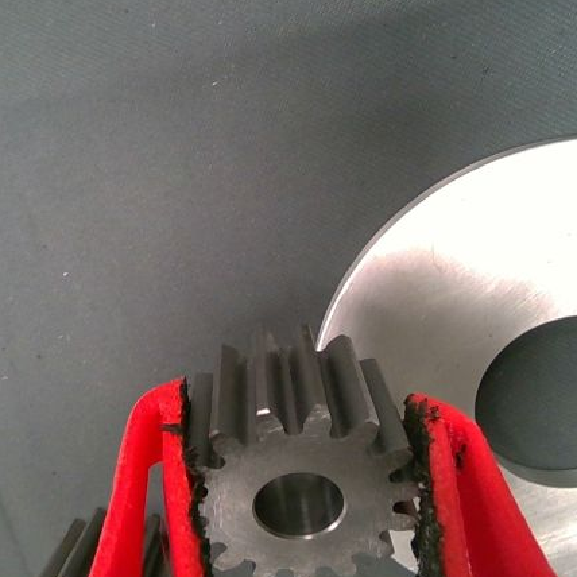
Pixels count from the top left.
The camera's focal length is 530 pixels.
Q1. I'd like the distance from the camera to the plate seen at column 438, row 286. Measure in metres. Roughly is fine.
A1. Around 0.14 metres.

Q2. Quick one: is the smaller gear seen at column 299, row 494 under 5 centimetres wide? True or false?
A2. True.

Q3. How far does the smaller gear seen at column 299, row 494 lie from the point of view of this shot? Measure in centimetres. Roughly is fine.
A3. Around 9 centimetres.

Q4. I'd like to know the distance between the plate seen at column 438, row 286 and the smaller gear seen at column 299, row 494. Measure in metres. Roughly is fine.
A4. Around 0.07 metres.

